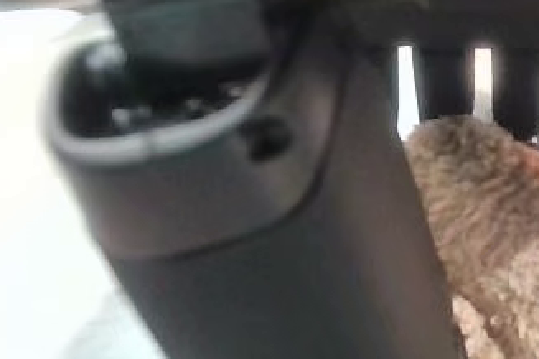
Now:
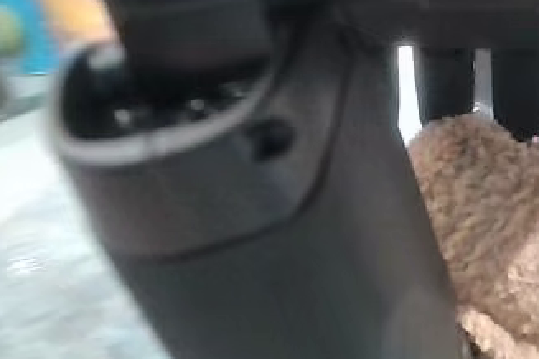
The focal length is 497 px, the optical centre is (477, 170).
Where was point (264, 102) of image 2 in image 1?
on the gripper
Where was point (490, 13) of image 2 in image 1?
on the gripper
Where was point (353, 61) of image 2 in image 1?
on the gripper
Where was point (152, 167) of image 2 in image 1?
on the gripper
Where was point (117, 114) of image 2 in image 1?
on the gripper
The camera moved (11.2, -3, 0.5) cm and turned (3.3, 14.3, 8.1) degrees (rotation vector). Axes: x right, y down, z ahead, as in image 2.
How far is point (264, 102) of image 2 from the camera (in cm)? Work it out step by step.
In image 1: it moves with the camera, so can't triangulate
Estimated depth: about 4.7 cm
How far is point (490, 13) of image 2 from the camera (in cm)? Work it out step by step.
In image 1: it moves with the camera, so can't triangulate
Estimated depth: about 6.1 cm
